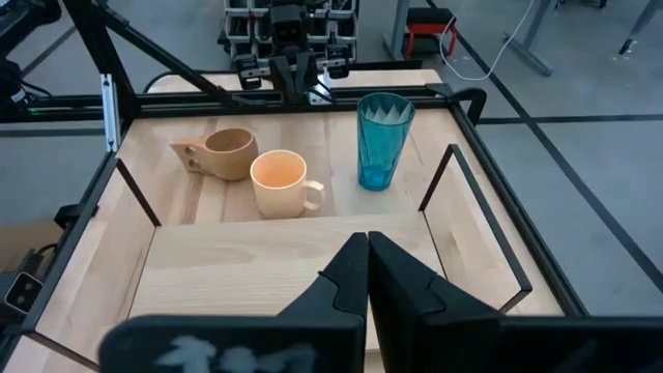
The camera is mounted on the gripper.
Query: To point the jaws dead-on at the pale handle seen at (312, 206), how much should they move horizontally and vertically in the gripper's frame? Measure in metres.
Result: 0.046 metres left, 0.166 metres down.
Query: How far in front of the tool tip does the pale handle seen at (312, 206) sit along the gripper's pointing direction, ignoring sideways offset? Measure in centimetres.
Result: 40.6 centimetres.
